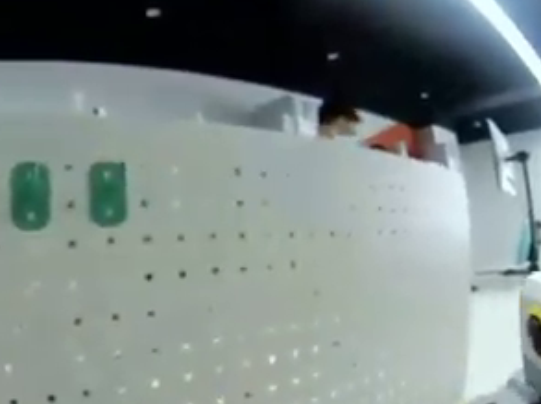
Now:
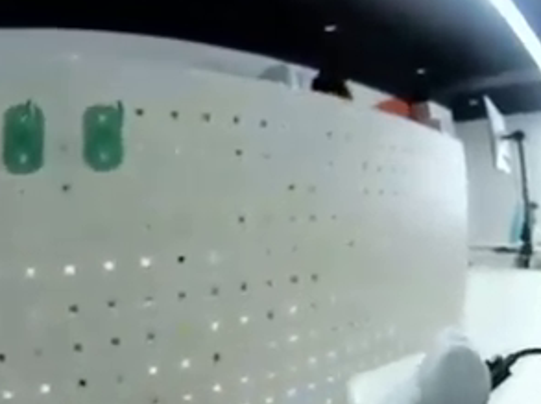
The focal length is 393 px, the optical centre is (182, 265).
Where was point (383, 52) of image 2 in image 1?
[385, 78]
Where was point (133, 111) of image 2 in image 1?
[136, 167]
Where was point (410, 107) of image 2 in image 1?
[414, 134]
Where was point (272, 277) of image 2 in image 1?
[274, 321]
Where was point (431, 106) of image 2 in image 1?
[435, 130]
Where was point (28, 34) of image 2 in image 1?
[35, 66]
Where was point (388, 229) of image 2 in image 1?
[389, 268]
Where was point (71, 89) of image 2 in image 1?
[75, 147]
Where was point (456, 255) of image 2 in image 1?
[460, 287]
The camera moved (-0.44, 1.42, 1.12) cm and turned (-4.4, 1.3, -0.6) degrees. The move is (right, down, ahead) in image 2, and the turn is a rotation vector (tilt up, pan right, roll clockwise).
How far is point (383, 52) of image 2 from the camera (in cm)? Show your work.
Same point in image 1: (385, 78)
Lens distortion: too large to triangulate
Estimated depth ~ 304.1 cm
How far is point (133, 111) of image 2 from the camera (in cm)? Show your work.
Same point in image 1: (136, 167)
Lens distortion: too large to triangulate
Estimated depth ~ 25.1 cm
